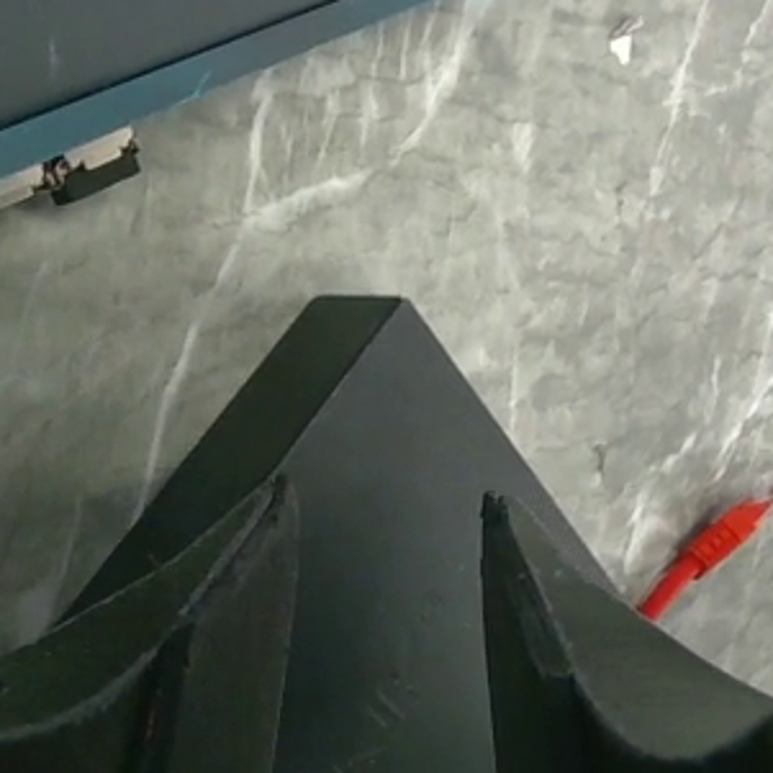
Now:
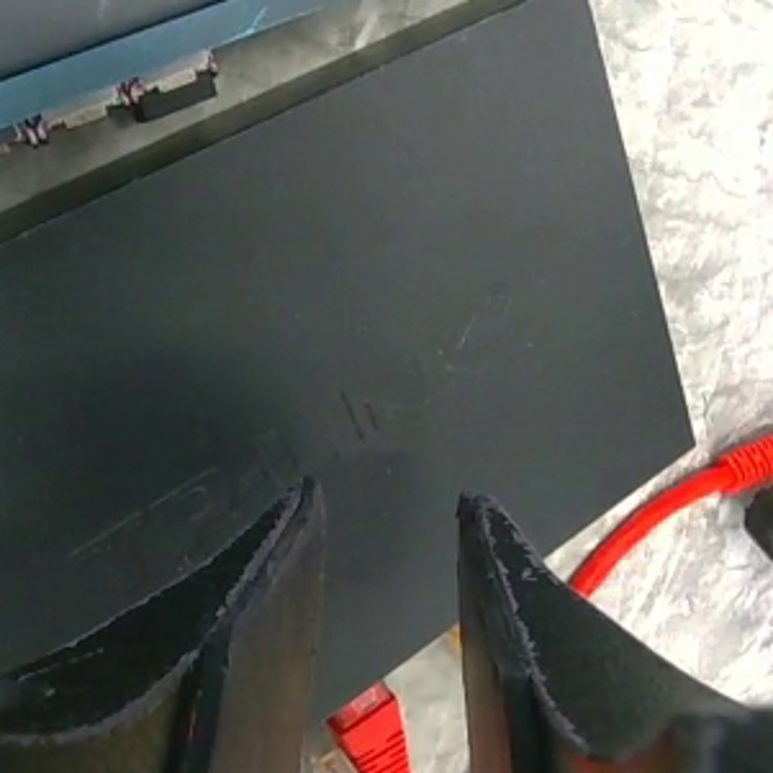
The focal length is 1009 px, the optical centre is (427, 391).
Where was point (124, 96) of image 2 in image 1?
[49, 175]
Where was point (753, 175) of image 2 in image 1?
[616, 235]
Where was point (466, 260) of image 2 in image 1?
[393, 324]
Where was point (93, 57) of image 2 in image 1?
[46, 123]
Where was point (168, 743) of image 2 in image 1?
on the gripper
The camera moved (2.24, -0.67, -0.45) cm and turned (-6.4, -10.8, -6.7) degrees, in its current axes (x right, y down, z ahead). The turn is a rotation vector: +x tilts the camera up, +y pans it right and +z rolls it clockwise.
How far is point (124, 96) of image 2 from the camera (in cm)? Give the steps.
Match in image 1: (49, 175)
Lens distortion: small
With the camera's turn undone = (49, 175) rotated by (6.4, 10.8, 6.7) degrees = (278, 36)
Parallax in x = 278 - 124 = 154 px
Pixels from centre = 278 - 427 = -149 px
Depth = (focal length × move right - pixels from centre × move ahead) / parallax = (1009 × 2.24 - (-149) × (-0.45)) / 154 = (2260.16 - 67.05) / 154 = 2193.11 / 154 = 14.2 cm
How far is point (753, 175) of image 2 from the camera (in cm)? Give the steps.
Match in image 1: (616, 235)
Lens distortion: small
With the camera's turn undone = (616, 235) rotated by (6.4, 10.8, 6.7) degrees = (855, 141)
Parallax in x = 855 - 753 = 102 px
Pixels from centre = 855 - 427 = 428 px
Depth = (focal length × move right - pixels from centre × move ahead) / parallax = (1009 × 2.24 - 428 × (-0.45)) / 102 = (2260.16 - (-192.6)) / 102 = 2452.76 / 102 = 24.0 cm
